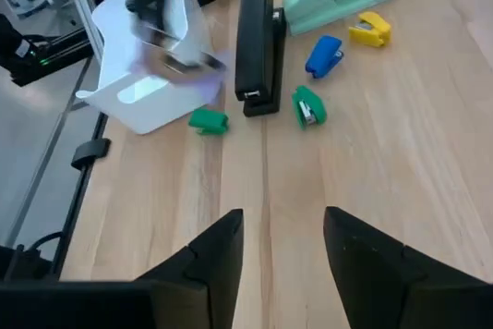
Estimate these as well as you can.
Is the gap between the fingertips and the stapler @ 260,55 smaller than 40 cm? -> yes
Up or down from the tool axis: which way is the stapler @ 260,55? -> up
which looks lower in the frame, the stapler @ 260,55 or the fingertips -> the fingertips
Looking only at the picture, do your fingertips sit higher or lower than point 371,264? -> higher
